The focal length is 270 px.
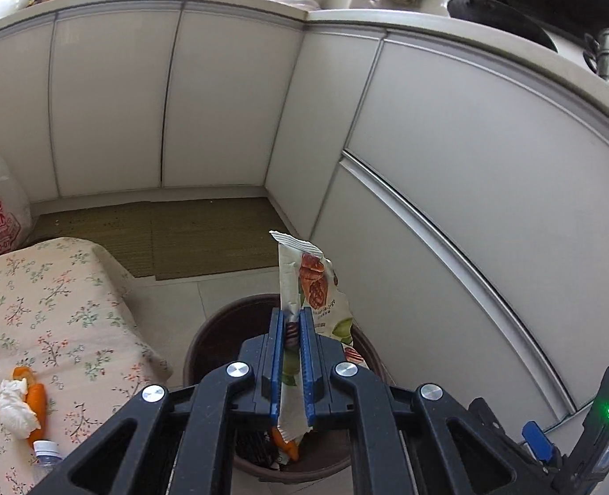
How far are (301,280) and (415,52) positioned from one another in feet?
1.73

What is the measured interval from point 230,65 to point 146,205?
0.59 meters

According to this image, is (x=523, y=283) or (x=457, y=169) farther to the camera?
(x=457, y=169)

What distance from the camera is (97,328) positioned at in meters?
0.28

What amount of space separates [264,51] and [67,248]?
0.78 meters

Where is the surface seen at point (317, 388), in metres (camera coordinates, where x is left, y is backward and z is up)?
(-0.004, -0.075, -0.043)

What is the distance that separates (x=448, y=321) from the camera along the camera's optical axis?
423 mm

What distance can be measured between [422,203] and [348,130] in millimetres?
271

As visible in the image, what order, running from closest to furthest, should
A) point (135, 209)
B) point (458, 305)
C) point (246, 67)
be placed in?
point (458, 305) → point (246, 67) → point (135, 209)

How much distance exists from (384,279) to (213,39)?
82.0 centimetres

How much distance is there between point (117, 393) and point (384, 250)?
530 mm

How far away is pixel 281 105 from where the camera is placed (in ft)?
2.85

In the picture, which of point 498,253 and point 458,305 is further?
point 458,305

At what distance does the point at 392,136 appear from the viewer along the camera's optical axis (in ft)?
1.64

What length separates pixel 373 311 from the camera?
1.956ft

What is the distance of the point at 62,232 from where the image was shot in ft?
2.18

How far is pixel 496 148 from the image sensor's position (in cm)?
31.8

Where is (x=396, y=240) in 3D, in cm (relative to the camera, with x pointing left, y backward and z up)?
(-18.4, -52.4, 1.4)

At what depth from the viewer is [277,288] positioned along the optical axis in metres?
0.80

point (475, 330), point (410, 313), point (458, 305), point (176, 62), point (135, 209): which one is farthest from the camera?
point (135, 209)

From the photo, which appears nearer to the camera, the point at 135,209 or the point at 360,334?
the point at 360,334

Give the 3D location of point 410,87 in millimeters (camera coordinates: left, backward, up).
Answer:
(-209, -435, 308)

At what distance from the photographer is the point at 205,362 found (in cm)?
32.0
